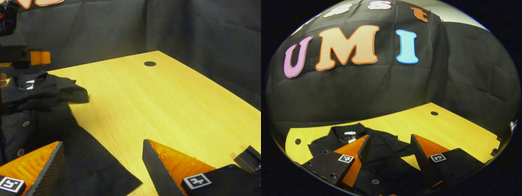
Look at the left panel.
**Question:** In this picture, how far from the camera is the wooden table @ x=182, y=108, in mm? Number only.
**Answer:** 435

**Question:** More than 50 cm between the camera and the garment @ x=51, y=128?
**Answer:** no

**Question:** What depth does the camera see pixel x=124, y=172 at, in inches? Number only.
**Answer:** 10.6

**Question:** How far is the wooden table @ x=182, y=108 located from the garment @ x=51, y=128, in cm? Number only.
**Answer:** 33.5

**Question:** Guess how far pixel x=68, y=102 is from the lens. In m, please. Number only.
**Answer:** 0.452

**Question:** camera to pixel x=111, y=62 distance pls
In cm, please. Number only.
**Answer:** 73.9

